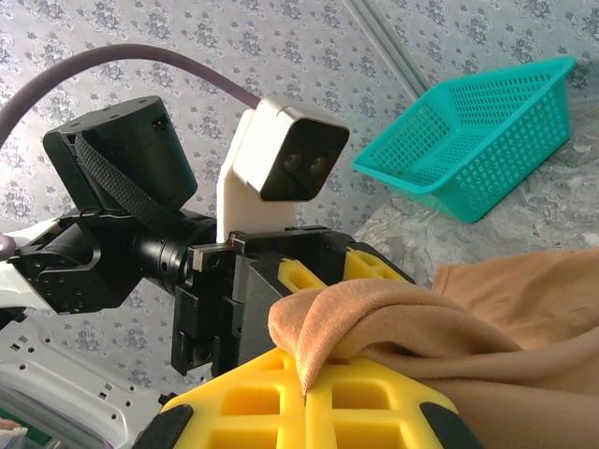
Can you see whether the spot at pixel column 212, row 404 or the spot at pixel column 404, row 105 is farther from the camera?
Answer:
spot at pixel column 404, row 105
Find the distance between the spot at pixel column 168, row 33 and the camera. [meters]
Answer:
0.673
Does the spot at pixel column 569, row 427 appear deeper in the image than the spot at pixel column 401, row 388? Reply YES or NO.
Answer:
YES
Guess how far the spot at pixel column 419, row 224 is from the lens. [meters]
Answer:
0.622
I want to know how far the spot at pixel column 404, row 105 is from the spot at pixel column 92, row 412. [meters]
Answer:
0.808
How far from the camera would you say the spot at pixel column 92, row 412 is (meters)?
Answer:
0.400
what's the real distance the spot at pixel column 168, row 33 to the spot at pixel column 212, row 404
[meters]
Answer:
0.758
